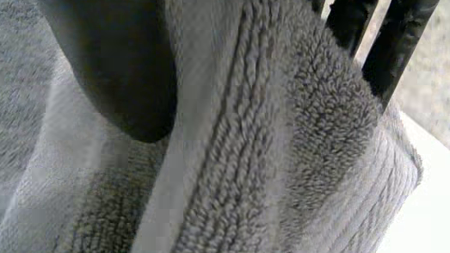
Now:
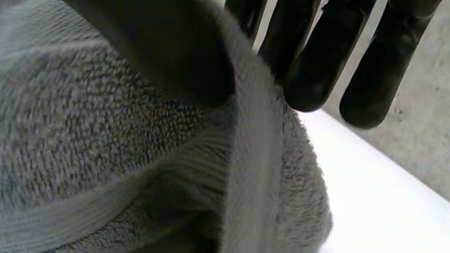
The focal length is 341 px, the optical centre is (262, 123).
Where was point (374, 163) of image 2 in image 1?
[432, 152]
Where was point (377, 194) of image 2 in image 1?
[442, 187]
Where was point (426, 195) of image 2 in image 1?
out of view
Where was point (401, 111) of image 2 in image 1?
out of view
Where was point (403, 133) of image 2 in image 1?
out of view
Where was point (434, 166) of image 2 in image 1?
out of view
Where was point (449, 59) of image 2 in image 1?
out of view
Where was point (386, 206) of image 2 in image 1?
out of view
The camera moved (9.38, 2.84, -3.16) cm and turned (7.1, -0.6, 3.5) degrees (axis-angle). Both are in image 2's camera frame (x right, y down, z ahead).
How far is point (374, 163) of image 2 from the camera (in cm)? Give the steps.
In image 1: (432, 152)
Lens distortion: small
With the camera's turn undone = (432, 152) rotated by (-7.1, 0.6, -3.5) degrees = (442, 185)
Parallax in x = 442 − 374 = 68 px
Pixels from centre = 442 − 262 = 180 px
Depth = (focal length × move right − pixels from centre × move ahead) ÷ parallax = (341 × 9.38 − 180 × (-3.16)) ÷ 68 = (3198.58 − (-568.8)) ÷ 68 = 3767.38 ÷ 68 = 55.4 cm
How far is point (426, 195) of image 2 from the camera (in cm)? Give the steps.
In image 1: out of view, so can't triangulate
Depth by eye ≈ 52.1 cm
